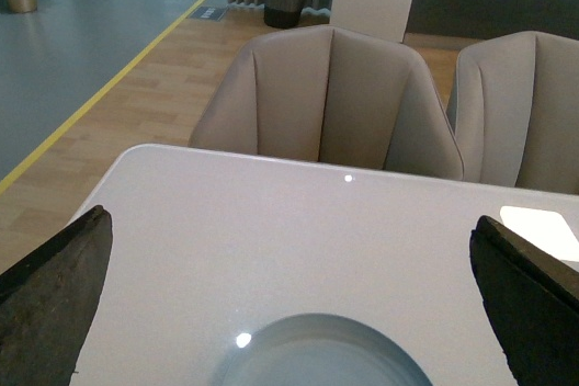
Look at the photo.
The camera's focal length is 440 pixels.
In the eye-in-hand camera, the up/down gap between the gripper's aim and the plate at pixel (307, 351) is 33.6cm down.
The TCP must translate sideways to align with the plate, by 5.0cm right.
